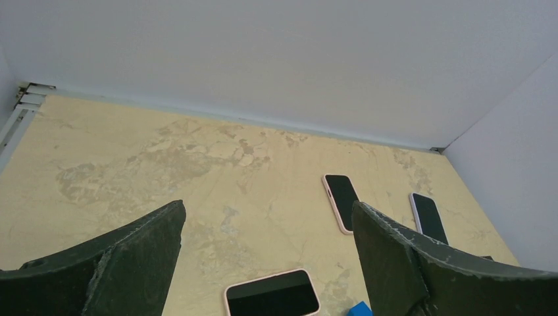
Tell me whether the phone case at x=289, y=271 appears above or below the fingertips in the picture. below
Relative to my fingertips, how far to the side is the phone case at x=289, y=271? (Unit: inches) right 0.8 in
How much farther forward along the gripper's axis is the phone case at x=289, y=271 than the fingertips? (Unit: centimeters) 9.8 cm
